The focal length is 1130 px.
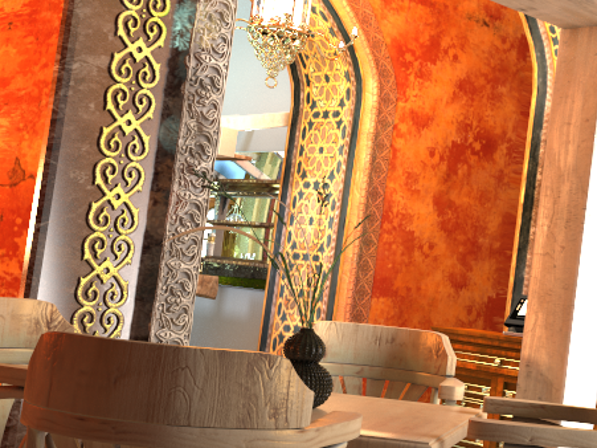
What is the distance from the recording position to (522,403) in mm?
3623

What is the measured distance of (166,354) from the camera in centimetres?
249

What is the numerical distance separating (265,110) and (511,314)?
5.19m

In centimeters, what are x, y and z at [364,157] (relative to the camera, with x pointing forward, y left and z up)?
(1052, -62, 61)

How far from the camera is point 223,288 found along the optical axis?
13037 millimetres

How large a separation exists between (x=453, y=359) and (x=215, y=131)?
194cm

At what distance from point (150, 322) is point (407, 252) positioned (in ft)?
18.5

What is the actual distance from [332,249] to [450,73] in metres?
2.14

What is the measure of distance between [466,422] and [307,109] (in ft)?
26.2

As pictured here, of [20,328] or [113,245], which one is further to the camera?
[113,245]

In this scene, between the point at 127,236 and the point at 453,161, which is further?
the point at 453,161

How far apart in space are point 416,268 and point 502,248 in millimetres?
1232

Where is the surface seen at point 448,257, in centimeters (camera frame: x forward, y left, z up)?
(1129, -151, -34)

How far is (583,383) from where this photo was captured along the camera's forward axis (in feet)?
14.4

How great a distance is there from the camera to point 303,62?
11.2 m

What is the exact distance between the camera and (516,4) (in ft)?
14.1

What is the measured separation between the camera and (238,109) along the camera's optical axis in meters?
13.3

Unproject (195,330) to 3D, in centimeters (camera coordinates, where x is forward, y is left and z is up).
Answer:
(1336, 106, -120)

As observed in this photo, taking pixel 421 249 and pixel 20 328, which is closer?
pixel 20 328

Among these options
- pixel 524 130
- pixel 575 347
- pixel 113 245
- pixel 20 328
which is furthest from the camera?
pixel 524 130

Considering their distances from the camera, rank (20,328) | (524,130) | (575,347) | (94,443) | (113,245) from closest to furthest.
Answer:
(94,443) → (20,328) → (575,347) → (113,245) → (524,130)

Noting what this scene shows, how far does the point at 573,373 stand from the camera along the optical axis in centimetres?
435

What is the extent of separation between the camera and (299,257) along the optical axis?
11050 millimetres
